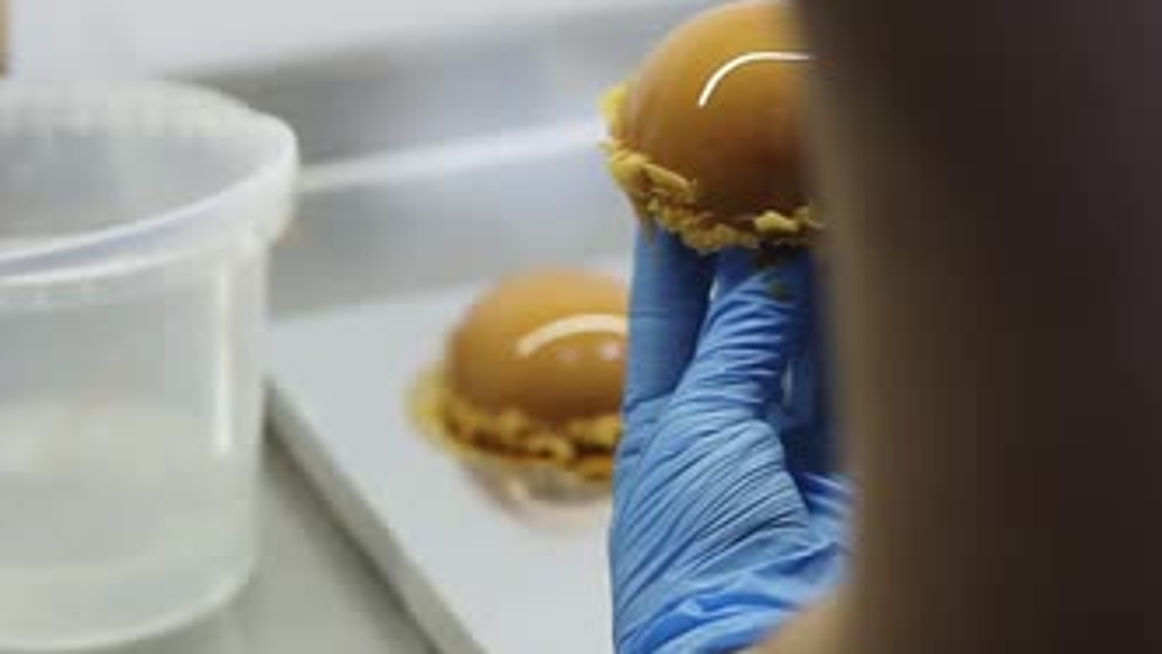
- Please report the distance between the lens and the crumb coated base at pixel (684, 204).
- around 78.3 cm
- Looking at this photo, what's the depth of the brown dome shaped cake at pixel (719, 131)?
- around 78.8 cm
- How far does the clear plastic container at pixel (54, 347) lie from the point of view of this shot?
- around 90.5 cm
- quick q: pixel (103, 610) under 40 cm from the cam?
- no
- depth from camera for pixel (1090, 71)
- around 50.5 cm
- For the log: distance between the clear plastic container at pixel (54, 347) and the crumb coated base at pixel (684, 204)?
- around 20.2 cm
